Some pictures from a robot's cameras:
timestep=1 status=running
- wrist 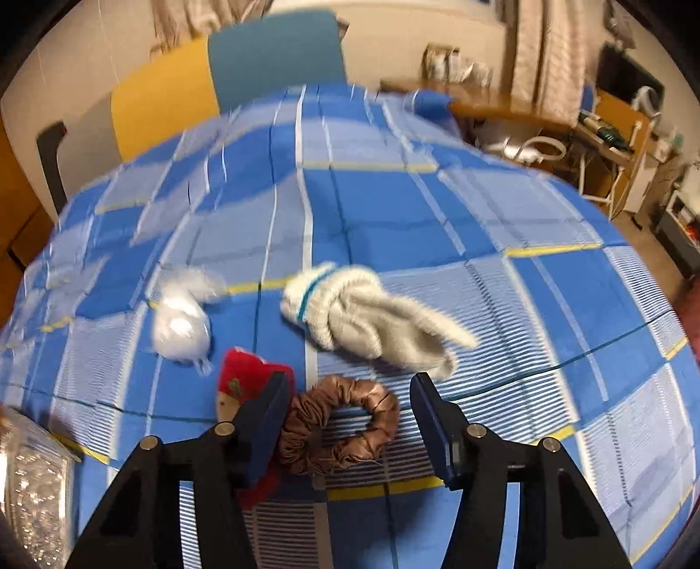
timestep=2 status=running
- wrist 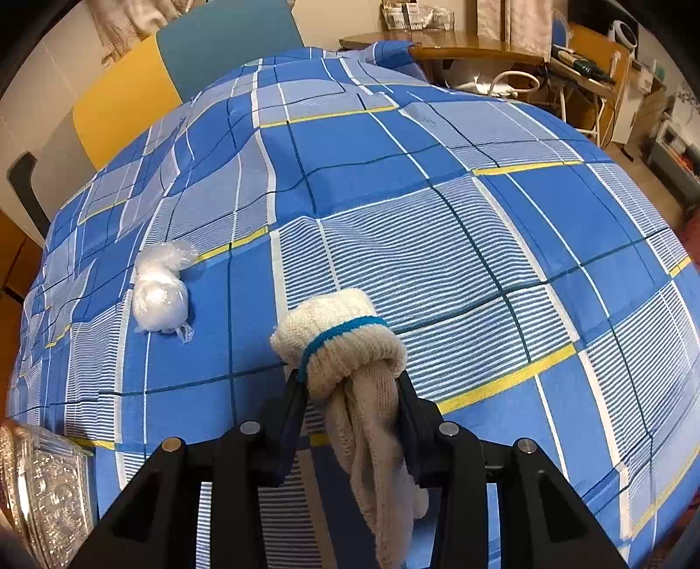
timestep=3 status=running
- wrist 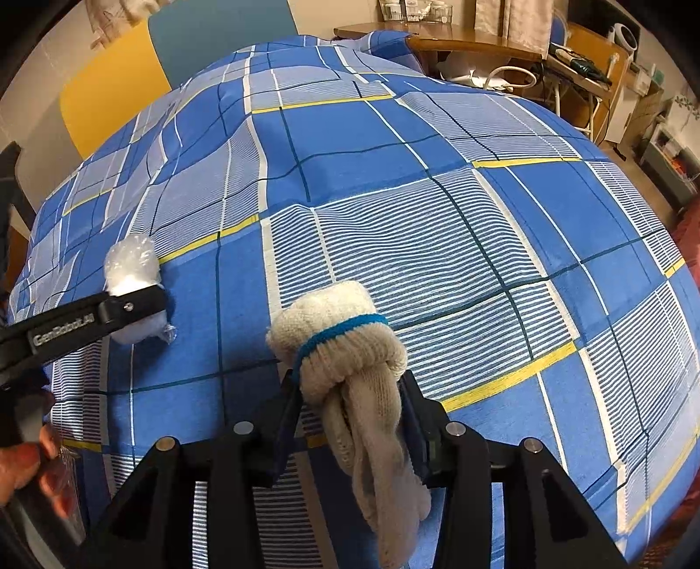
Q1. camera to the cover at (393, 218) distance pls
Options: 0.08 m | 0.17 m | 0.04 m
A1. 0.17 m

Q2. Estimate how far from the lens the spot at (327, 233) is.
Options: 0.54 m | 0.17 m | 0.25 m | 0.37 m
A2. 0.17 m

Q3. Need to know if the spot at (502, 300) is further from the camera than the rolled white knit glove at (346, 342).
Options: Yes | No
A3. Yes

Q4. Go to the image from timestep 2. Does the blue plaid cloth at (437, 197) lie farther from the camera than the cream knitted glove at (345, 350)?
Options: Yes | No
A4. Yes

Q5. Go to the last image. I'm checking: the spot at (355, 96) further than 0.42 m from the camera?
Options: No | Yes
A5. No

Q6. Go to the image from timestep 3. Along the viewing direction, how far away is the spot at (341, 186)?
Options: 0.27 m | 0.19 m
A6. 0.19 m

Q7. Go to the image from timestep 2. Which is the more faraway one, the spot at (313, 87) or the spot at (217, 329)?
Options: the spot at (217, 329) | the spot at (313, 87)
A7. the spot at (313, 87)

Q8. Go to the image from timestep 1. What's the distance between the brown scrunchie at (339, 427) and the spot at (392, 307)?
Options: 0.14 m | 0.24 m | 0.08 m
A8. 0.08 m

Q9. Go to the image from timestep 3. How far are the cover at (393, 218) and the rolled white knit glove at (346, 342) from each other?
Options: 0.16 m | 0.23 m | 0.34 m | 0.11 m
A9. 0.11 m

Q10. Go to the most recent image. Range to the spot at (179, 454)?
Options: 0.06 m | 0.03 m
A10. 0.06 m

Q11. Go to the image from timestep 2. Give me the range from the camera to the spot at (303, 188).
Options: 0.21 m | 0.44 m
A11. 0.21 m

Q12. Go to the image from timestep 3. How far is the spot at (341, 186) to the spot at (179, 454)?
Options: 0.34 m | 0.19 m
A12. 0.19 m

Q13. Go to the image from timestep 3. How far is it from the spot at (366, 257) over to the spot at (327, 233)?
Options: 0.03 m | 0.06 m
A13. 0.03 m

